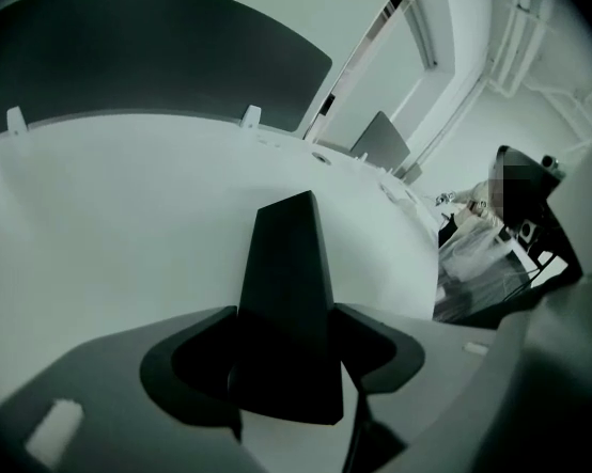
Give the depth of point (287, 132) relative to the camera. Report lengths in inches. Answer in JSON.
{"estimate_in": 17.6}
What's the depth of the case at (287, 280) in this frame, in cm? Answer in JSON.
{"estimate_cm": 11.3}
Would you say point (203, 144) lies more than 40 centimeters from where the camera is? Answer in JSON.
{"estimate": false}
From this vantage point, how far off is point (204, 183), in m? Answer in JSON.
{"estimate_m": 0.180}
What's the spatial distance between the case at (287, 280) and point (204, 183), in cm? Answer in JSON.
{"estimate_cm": 16.2}
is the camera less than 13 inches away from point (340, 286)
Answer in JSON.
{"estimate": true}
